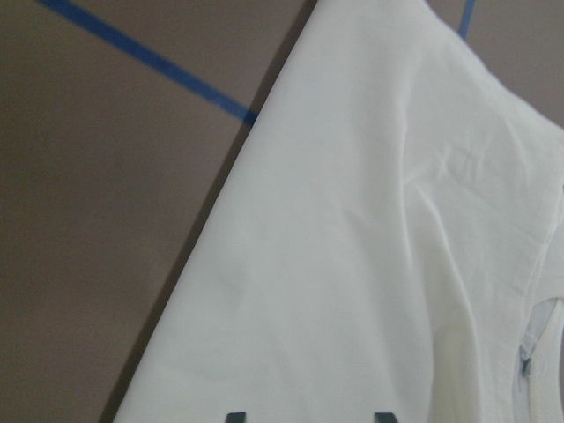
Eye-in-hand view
### what's the real distance pixel x=425, y=332 to pixel x=37, y=44
approx. 295 millimeters

### what's the real distance pixel x=75, y=116 to pixel x=494, y=191
approx. 328 millimeters

### what's the real distance pixel x=419, y=172 to pixel x=104, y=144
approx. 224 millimeters

### Compute the depth of pixel x=425, y=332 in camera coordinates.
approx. 293 millimeters

### What depth would a depth sensor at the camera report for pixel x=148, y=393?
approx. 207 millimeters

